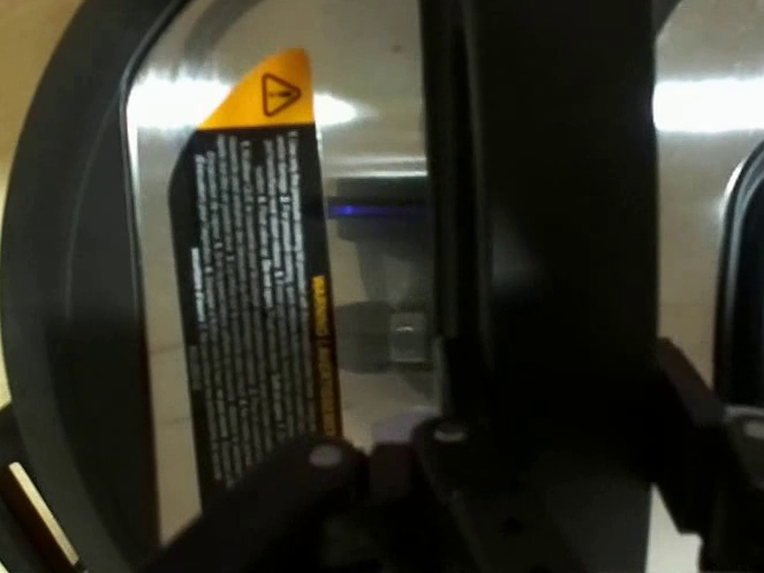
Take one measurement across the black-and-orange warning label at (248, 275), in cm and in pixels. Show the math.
Physical size ≈ 3.4 cm
Edges: (178, 283), (327, 268)
Apparent size = √((327 − 178)² + (283 − 268)²) = 150 px
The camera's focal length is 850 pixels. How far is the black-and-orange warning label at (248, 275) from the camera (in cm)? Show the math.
Distance from the camera = focal length × physical size / apparent size = 850 × 3.4 / 150 = 19.3 cm
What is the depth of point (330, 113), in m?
0.181
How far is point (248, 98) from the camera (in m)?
0.181
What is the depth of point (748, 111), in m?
0.192
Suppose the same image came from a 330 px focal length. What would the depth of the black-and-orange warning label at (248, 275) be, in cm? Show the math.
Distance from the camera = focal length × physical size / apparent size = 330 × 3.4 / 150 = 7.5 cm
